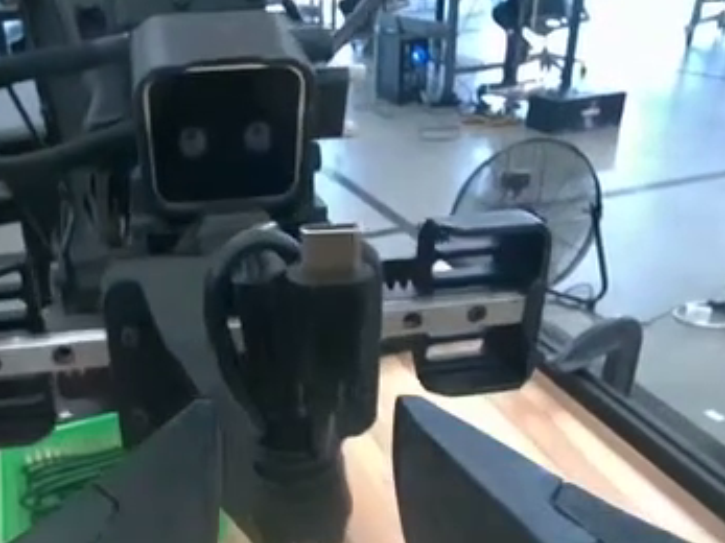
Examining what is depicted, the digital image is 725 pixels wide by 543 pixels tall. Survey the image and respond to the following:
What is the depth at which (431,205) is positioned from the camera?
136.28 inches

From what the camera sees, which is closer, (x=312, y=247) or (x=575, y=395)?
(x=312, y=247)

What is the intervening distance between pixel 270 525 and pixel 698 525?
44.7 cm

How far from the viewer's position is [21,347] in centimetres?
17.0

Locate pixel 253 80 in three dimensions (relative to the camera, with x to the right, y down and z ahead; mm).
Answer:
(-29, -50, 180)

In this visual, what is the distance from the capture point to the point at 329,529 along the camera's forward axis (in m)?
0.130

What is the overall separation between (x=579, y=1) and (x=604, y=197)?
5.749ft

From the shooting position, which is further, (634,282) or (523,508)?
(634,282)

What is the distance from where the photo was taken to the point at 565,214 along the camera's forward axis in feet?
8.042

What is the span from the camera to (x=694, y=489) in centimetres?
51.0

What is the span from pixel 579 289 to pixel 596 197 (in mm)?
323

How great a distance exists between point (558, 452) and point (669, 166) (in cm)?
368.7

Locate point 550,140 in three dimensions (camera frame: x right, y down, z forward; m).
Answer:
(0.610, -0.432, 2.432)

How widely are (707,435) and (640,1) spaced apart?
4.393 metres

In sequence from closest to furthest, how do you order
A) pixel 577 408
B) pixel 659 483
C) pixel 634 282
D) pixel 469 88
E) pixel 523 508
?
pixel 523 508 < pixel 659 483 < pixel 577 408 < pixel 634 282 < pixel 469 88

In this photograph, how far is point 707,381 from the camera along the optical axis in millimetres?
2144

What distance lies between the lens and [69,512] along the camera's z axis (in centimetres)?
6.3

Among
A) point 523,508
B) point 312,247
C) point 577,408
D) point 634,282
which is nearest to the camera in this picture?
point 523,508

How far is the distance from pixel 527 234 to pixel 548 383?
1.464 feet

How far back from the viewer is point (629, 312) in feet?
8.226

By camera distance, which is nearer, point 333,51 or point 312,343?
point 312,343

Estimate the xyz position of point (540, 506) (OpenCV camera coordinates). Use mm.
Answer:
(18, 24, 73)

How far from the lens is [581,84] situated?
4864 millimetres
